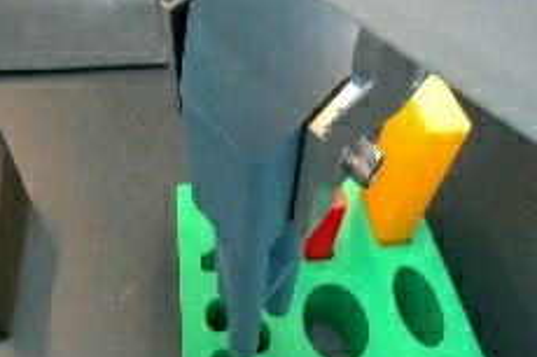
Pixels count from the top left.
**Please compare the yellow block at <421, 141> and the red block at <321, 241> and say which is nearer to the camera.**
the yellow block

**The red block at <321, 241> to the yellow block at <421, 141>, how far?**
3.6 inches

